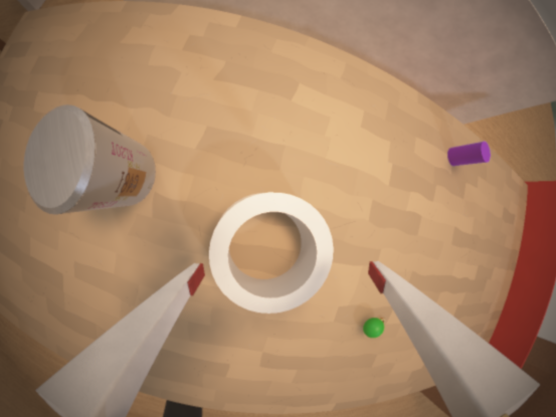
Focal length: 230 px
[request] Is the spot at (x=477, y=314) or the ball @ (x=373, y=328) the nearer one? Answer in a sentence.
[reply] The ball @ (x=373, y=328) is in front.
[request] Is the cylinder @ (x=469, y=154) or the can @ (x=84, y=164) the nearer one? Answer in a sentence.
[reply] The can is in front.
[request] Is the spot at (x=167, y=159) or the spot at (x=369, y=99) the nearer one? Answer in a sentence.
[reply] The spot at (x=167, y=159) is in front.
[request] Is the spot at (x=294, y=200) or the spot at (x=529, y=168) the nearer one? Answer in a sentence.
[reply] The spot at (x=294, y=200) is in front.
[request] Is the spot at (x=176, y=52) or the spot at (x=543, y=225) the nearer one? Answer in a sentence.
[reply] The spot at (x=176, y=52) is in front.
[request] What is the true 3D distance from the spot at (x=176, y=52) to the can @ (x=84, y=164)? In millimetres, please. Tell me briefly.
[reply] Around 189 mm, point to point.
